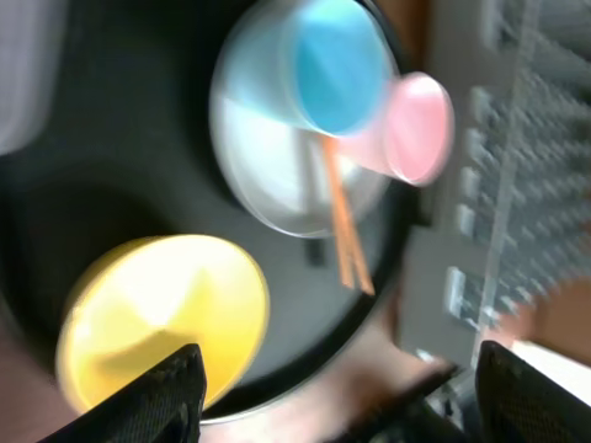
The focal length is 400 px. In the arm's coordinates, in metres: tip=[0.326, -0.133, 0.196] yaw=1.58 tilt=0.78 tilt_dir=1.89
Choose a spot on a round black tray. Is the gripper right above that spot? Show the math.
Round black tray: at (113, 182)
Where the gripper would land: (108, 215)
Gap right in the image ≈ 0.005 m
Gap up in the image ≈ 0.020 m
Image right, in the arm's axes = (cos(yaw), sin(yaw)) = (cos(1.58), sin(1.58)) = (-0.009, 1.000)
Image up, in the arm's axes = (-sin(yaw), cos(yaw)) = (-1.000, -0.009)
Move = gap right × image right + gap up × image up = 0.005 × (-0.009, 1.000) + 0.020 × (-1.000, -0.009) = (-0.020, 0.005) m
Target = tip + move = (0.326, -0.133) + (-0.020, 0.005) = (0.306, -0.128) m
Length of the move = √((-0.020)² + 0.005²) = 0.021 m
Lined up (within 0.02 m)? 0.021 ≥ 0.02, so no
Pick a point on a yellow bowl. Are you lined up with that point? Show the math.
Yellow bowl: at (171, 293)
Where the gripper would land: (108, 215)
Gap right in the image ≈ 0.032 m
Gap up in the image ≈ -0.060 m
Image right, in the arm's axes = (cos(yaw), sin(yaw)) = (cos(1.58), sin(1.58)) = (-0.009, 1.000)
Image up, in the arm's axes = (-sin(yaw), cos(yaw)) = (-1.000, -0.009)
Move = gap right × image right + gap up × image up = 0.032 × (-0.009, 1.000) + (-0.060) × (-1.000, -0.009) = (0.060, 0.033) m
Target = tip + move = (0.326, -0.133) + (0.060, 0.033) = (0.386, -0.100) m
Length of the move = √(0.060² + 0.033²) = 0.068 m
Lined up (within 0.02 m)? 0.068 ≥ 0.02, so no
